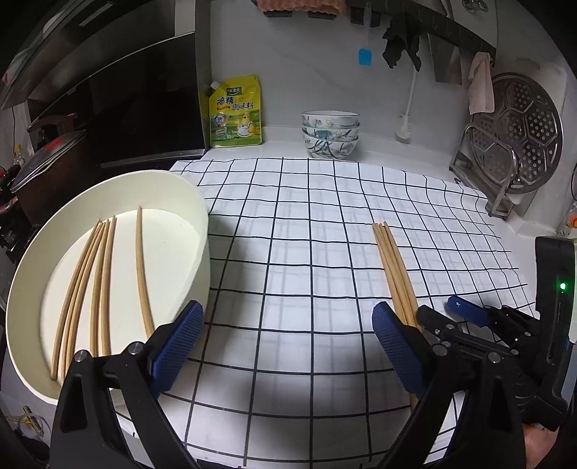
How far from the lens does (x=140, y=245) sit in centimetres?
21.6

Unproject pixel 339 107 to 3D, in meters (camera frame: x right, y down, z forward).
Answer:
(0.120, -0.316, 0.441)

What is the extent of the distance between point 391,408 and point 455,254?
0.241 m

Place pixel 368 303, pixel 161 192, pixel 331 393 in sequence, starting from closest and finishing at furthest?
pixel 331 393, pixel 368 303, pixel 161 192

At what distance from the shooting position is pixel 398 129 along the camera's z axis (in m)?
0.450

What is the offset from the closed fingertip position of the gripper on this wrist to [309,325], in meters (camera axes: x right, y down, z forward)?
(0.019, 0.042, 0.061)

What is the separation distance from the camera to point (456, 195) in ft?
1.153

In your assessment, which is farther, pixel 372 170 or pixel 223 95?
pixel 223 95

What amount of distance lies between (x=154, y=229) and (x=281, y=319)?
0.609ft

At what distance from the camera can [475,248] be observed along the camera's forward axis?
10.61 inches

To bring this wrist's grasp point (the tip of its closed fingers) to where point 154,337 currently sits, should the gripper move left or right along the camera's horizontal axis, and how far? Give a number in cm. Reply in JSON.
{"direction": "left", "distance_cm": 5.4}

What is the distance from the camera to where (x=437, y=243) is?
0.903ft

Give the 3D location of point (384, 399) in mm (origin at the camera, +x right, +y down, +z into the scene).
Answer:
(81, 133, 139)

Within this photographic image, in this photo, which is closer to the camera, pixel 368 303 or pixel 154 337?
pixel 154 337

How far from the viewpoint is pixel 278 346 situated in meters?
0.177

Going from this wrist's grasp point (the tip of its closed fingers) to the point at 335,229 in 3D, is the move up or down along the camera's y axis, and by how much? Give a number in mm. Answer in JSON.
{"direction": "up", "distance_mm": 51}

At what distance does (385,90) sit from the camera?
39.2cm

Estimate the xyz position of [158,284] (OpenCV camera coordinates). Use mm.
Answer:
(-127, 41, 187)

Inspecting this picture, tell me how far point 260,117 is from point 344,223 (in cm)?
35.7

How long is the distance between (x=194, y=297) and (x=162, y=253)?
0.371 feet

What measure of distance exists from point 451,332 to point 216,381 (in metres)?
0.188

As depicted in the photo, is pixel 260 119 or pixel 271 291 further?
pixel 260 119

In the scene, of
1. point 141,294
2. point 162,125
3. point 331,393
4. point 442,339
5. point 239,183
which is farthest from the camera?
point 162,125

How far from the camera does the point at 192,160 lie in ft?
1.448

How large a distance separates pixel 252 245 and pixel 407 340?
210 millimetres

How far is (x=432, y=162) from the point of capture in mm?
493

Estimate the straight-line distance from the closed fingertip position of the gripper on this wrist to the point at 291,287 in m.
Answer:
0.092
